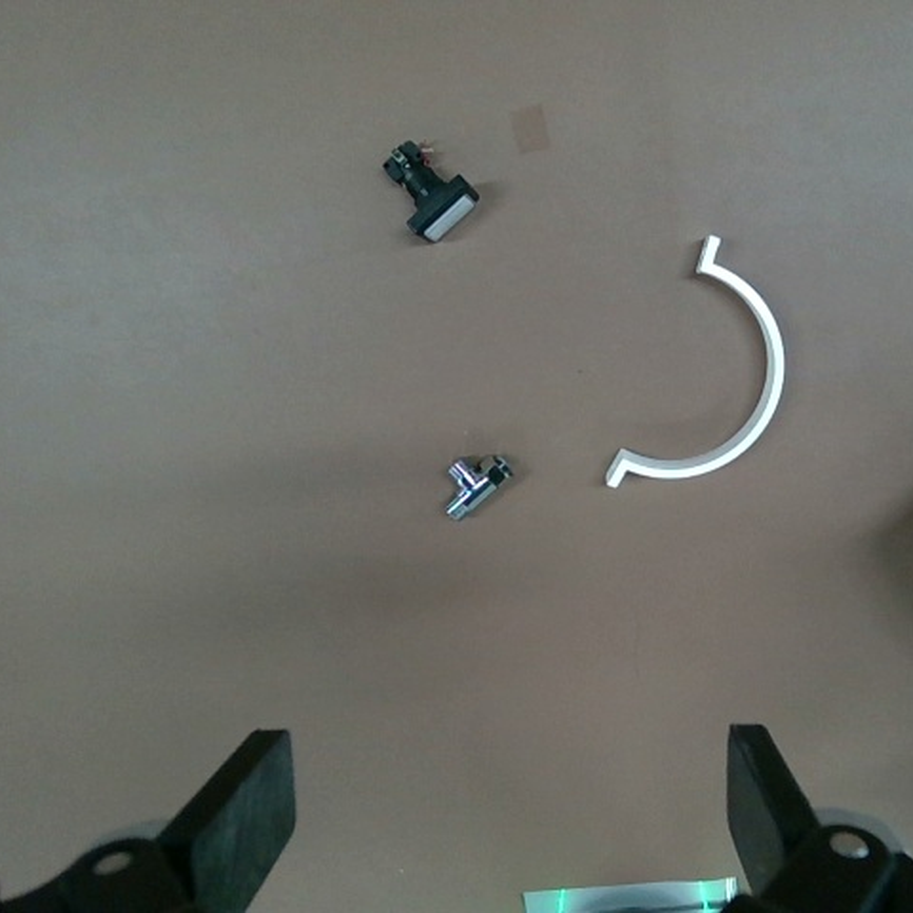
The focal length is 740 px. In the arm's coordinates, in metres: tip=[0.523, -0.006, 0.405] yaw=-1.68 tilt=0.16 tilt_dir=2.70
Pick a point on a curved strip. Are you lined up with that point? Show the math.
Curved strip: at (628, 461)
Where the gripper would land: (575, 418)
Gap right in the image ≈ 0.040 m
Gap up in the image ≈ -0.031 m
Image right, in the arm's axes = (cos(yaw), sin(yaw)) = (cos(-1.68), sin(-1.68)) = (-0.109, -0.994)
Image up, in the arm's axes = (-sin(yaw), cos(yaw)) = (0.994, -0.109)
Move = gap right × image right + gap up × image up = 0.040 × (-0.109, -0.994) + (-0.031) × (0.994, -0.109) = (-0.035, -0.036) m
New position = tip + move = (0.523, -0.006) + (-0.035, -0.036) = (0.488, -0.042) m
Distance to move = √((-0.035)² + (-0.036)²) = 0.050 m
Lined up (within 0.02 m)? 0.050 ≥ 0.02, so no
